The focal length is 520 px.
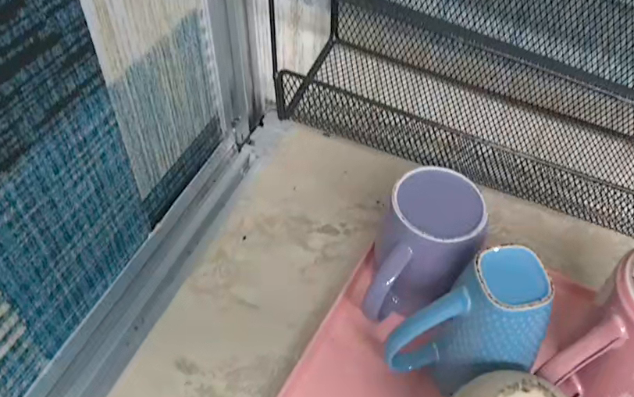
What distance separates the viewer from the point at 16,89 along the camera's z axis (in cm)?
37.6

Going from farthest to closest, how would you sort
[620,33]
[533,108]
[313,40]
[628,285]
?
[313,40]
[533,108]
[620,33]
[628,285]

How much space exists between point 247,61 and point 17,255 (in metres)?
0.270

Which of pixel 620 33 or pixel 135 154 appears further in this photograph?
pixel 135 154

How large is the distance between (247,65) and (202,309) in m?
0.252

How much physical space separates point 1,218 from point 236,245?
0.156m

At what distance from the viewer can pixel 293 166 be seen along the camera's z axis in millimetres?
540

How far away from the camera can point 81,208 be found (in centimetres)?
44.9

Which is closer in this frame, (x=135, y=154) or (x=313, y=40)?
(x=135, y=154)

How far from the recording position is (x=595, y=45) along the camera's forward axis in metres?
0.432

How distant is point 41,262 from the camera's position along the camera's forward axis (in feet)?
1.386

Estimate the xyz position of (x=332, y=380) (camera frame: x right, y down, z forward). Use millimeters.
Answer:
(12, 127, 384)

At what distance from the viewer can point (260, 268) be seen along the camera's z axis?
45.5cm

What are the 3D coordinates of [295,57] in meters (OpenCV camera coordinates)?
(-0.013, -0.120, 0.536)

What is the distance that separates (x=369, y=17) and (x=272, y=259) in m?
0.219

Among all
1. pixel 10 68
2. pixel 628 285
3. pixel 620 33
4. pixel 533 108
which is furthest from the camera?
pixel 533 108

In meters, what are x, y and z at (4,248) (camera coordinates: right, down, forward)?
(-0.194, 0.035, 0.390)

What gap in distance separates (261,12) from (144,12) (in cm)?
10.8

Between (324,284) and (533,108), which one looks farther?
(533,108)

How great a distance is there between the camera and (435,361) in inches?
14.13

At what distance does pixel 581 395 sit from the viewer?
1.124 ft

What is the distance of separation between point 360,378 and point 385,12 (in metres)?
0.278

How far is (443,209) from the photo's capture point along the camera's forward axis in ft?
1.284
